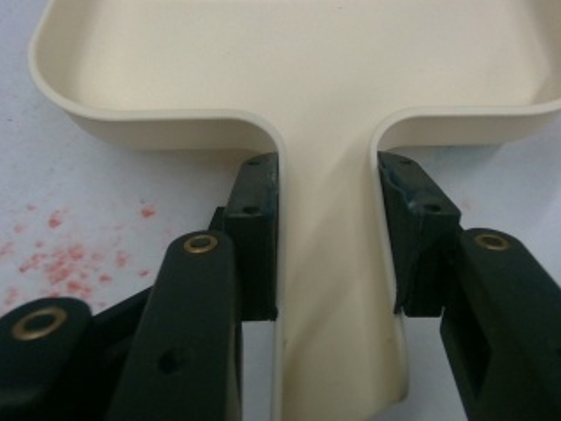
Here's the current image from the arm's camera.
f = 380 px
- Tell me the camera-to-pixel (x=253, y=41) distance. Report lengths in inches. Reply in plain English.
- It's roughly 5.1 inches from the lens.
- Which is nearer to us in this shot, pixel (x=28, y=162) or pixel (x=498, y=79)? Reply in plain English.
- Pixel (x=498, y=79) is closer to the camera.
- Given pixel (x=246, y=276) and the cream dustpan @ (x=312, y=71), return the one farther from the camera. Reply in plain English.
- The cream dustpan @ (x=312, y=71) is farther.
